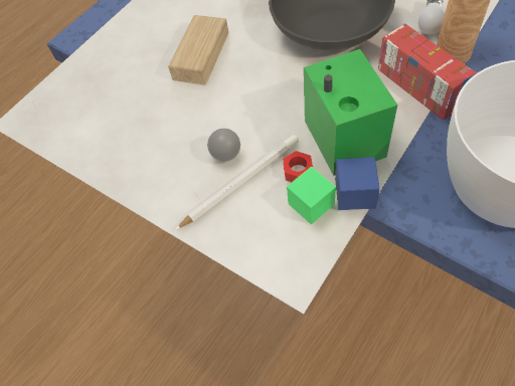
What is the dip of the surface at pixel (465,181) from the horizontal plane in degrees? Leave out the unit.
81
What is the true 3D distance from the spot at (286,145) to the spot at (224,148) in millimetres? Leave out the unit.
59
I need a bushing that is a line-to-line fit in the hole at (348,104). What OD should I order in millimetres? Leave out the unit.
16
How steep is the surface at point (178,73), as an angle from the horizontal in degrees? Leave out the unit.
90
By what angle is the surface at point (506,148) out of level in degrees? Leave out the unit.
0
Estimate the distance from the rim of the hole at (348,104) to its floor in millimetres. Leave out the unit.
8
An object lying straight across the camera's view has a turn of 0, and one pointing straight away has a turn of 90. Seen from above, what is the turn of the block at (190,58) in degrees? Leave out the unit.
74
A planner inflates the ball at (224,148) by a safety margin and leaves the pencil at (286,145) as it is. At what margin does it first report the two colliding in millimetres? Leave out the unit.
17
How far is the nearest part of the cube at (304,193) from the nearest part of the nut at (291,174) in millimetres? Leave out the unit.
5
